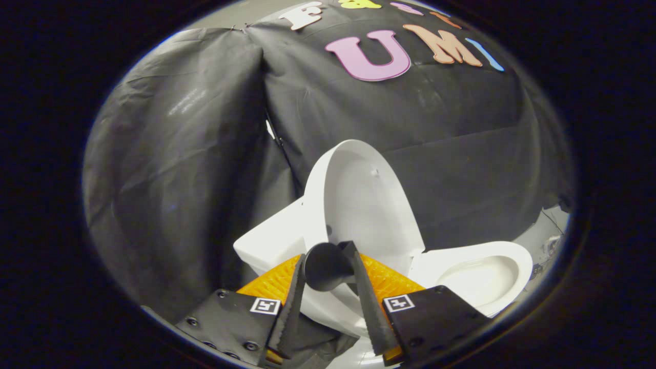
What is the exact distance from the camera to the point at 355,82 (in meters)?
0.490

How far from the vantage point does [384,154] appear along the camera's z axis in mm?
563

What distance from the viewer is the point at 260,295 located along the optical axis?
73mm

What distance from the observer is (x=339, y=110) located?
1.788 ft

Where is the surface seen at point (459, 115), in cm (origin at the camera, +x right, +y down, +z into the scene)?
(47.8, -32.9, 42.9)

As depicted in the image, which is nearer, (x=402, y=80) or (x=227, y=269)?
(x=227, y=269)

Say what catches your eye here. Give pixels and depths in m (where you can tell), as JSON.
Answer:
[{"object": "white toilet lid", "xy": [361, 200]}, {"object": "white tank", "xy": [269, 241]}, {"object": "round black handle", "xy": [328, 269], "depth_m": 0.116}]

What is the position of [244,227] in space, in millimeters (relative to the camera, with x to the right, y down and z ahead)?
(-235, 112, 395)

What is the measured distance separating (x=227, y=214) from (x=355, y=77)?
2.179ft

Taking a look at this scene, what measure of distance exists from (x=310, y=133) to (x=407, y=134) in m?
0.352

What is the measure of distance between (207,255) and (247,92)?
0.593 m

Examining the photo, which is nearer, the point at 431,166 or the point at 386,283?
the point at 386,283

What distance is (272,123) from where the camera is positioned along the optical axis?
0.603m

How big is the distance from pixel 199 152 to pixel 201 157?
1.5cm

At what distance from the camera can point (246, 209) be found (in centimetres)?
42.2

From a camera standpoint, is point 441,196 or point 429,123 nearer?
point 429,123

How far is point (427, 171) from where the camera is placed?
21.49 inches

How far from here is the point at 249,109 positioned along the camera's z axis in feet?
1.533
